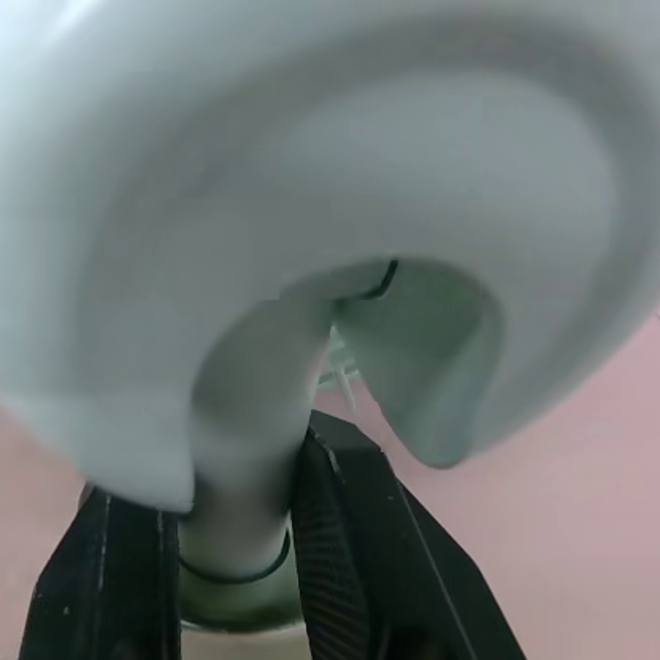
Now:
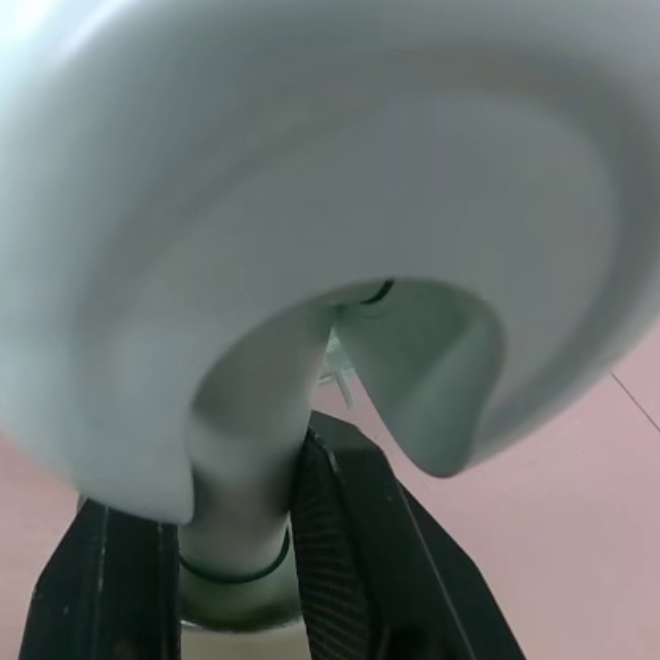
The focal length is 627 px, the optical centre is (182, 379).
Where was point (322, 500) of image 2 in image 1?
on the gripper
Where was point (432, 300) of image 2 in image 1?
moved
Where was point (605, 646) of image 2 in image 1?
out of view
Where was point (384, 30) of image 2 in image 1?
out of view
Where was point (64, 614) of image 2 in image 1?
on the gripper
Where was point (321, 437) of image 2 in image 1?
on the gripper
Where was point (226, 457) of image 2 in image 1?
moved
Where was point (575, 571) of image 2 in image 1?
out of view
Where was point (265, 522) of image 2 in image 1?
on the gripper
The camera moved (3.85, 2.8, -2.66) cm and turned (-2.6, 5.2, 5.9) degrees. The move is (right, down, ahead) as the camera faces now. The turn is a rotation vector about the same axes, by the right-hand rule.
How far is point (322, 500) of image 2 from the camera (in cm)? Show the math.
Match in image 1: it moves with the camera, so can't triangulate
Depth ≈ 7.1 cm
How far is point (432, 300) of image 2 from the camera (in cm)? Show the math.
Match in image 1: it moved, so can't triangulate
Depth ≈ 6.0 cm
